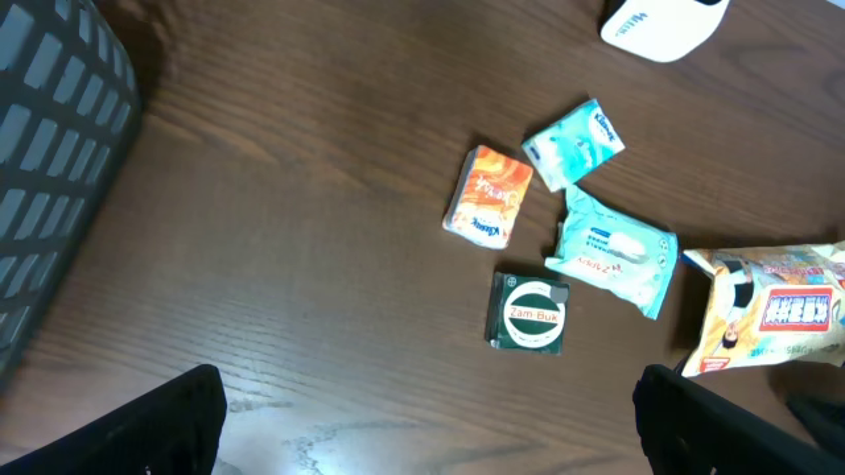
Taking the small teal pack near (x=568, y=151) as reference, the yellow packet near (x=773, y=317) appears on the right side in the photo.
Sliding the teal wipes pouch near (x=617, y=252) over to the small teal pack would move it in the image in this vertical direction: up.
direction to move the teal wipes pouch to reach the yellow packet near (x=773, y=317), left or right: right
